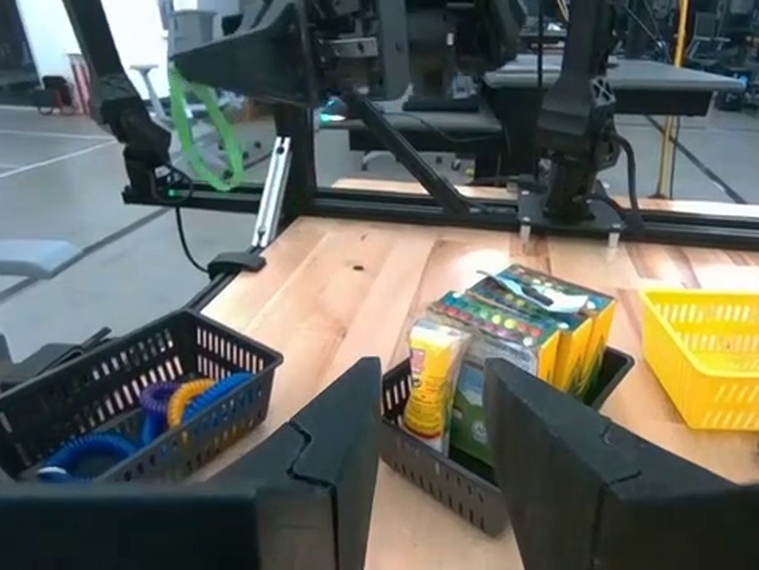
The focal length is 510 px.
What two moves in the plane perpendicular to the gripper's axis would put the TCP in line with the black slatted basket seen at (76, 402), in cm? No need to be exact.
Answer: Left 22 cm and down 13 cm.
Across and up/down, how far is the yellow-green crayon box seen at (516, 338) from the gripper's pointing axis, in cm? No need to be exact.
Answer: Right 6 cm and down 7 cm.
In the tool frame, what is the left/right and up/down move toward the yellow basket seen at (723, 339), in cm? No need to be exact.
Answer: Right 26 cm and down 13 cm.
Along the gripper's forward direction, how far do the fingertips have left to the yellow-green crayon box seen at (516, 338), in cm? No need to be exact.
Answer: Approx. 15 cm.
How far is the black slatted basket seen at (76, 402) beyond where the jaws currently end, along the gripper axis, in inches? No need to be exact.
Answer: Approx. 8 in.
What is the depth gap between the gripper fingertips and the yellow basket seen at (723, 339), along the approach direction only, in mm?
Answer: Approx. 281 mm.
